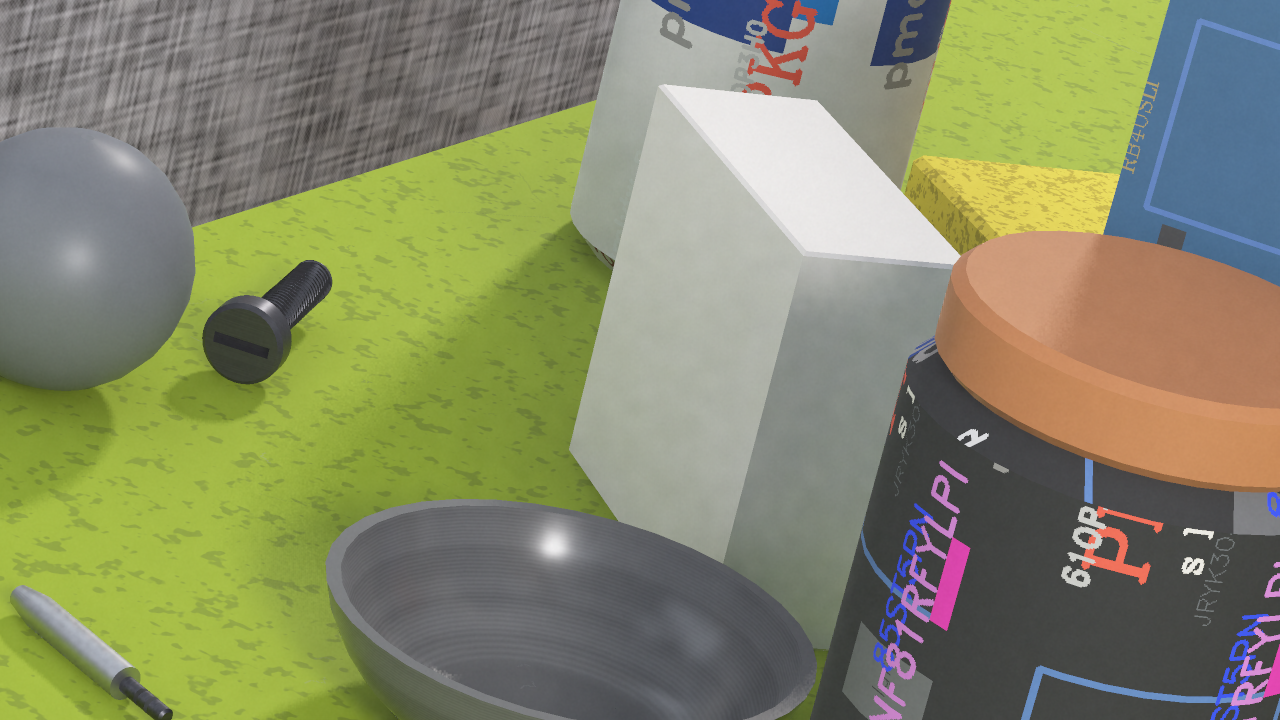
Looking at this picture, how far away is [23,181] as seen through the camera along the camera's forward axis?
1.005 metres

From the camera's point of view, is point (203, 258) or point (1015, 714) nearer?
point (1015, 714)

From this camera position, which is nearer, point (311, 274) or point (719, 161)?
point (719, 161)

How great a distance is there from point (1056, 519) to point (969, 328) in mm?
35

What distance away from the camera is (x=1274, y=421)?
2.494 feet

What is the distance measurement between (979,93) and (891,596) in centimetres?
60.3

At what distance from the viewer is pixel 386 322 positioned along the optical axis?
1113 mm

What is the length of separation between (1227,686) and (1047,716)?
0.098 feet

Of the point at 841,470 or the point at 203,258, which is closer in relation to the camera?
the point at 841,470

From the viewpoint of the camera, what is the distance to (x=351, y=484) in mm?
1024

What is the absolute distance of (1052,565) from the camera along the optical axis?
765 mm

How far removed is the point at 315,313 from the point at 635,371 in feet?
0.347

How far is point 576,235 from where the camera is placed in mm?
1195

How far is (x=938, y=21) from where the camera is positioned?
3.794 feet

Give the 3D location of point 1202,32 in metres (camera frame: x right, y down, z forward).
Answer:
(0.097, -0.056, 0.821)

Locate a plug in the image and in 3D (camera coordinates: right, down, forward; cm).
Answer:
(85, 650), at (-10.6, 5.5, 91.1)

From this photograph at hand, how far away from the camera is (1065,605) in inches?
30.19

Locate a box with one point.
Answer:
(757, 341)

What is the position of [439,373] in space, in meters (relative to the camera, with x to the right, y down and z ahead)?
(-0.046, 0.003, 1.092)
